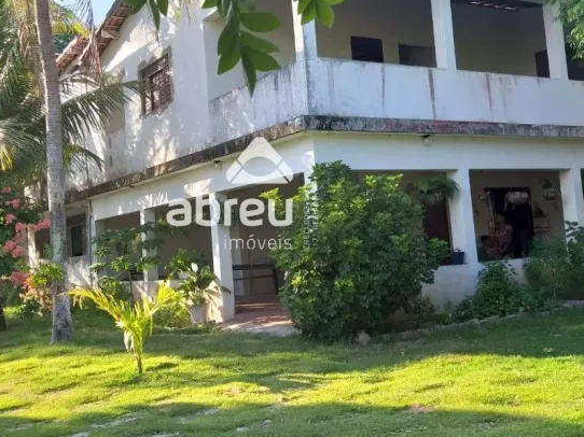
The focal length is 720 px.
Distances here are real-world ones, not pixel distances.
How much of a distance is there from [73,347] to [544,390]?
649 centimetres

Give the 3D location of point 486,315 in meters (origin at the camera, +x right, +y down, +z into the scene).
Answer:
(2.68, 1.34, 10.20)

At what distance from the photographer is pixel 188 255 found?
485 inches

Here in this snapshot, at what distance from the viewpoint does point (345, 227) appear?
28.5 feet

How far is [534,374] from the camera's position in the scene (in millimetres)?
6794

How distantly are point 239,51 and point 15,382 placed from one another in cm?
747

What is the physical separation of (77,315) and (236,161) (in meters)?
5.88

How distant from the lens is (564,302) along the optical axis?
11.1 meters

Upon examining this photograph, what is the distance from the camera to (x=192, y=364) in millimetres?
8374

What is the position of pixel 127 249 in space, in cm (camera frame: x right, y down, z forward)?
(-306, 57, 1334)

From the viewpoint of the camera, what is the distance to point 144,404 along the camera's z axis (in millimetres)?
6610

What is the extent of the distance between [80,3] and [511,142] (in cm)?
695

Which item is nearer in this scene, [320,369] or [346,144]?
[320,369]

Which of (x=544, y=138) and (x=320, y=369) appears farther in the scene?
(x=544, y=138)

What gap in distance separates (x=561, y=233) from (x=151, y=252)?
8.33 m

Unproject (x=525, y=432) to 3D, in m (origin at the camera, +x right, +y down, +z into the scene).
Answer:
(1.52, 1.40, 4.88)

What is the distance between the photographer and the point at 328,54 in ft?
43.0

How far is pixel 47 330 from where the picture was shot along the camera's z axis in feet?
40.7

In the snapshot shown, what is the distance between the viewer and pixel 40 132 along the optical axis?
13.3 metres

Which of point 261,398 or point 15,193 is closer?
point 261,398

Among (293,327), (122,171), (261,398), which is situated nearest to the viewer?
(261,398)

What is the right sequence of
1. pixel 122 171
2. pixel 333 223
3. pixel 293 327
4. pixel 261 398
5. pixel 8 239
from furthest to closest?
pixel 122 171, pixel 8 239, pixel 293 327, pixel 333 223, pixel 261 398

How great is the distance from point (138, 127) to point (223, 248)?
3858 millimetres
